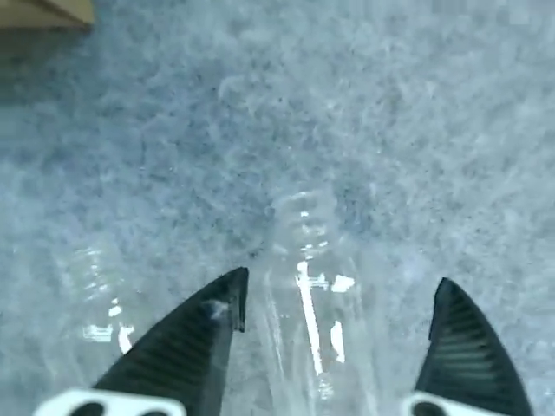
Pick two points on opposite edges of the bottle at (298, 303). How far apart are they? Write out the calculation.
Actual size ≈ 4.7 cm
Edge pixels: (255, 305), (378, 300)
Size in pixels = sqrt((378 - 255)^2 + (305 - 300)^2) = 123 px
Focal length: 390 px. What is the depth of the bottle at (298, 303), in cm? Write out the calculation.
Distance = focal length * actual size / size in pixels = 390 * 4.7 / 123 = 14.9 cm
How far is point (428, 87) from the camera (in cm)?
13.2
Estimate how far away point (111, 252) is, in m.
0.140
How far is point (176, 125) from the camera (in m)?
0.130
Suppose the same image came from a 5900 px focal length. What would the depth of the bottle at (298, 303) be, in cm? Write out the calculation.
Distance = focal length * actual size / size in pixels = 5900 * 4.7 / 123 = 225.4 cm
